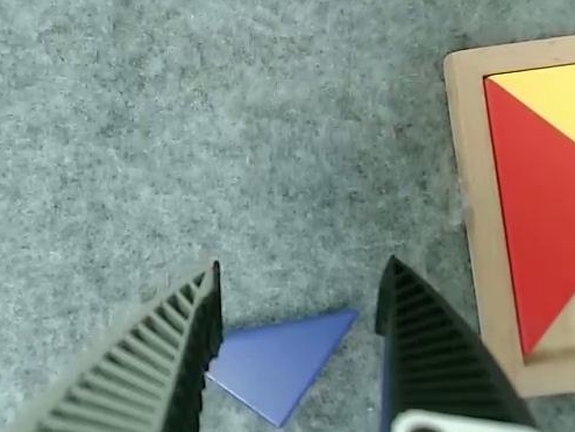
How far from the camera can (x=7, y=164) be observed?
0.644 feet

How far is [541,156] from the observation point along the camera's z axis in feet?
0.604

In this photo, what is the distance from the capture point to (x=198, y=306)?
0.109 meters

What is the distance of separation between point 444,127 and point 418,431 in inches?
5.45

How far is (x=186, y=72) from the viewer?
196 millimetres

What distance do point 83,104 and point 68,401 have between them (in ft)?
0.451

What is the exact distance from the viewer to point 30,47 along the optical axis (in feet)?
0.647

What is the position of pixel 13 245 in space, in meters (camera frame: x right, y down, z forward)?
(-0.102, 0.011, 0.196)

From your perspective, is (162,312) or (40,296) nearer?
(162,312)

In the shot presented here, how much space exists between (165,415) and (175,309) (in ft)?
0.103

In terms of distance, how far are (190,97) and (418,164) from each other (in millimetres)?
88

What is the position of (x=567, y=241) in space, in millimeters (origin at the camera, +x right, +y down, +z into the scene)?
(96, 9, 183)

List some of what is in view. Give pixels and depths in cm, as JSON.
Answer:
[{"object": "blue triangle", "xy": [277, 367], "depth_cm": 18.5}, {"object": "grey tabletop", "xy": [143, 99], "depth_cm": 19.6}, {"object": "tray", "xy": [467, 193], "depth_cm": 18.7}]

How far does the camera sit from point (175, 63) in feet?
0.643

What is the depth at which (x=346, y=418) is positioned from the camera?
0.633 feet

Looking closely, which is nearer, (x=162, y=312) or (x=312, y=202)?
(x=162, y=312)

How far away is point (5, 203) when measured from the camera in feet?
0.644
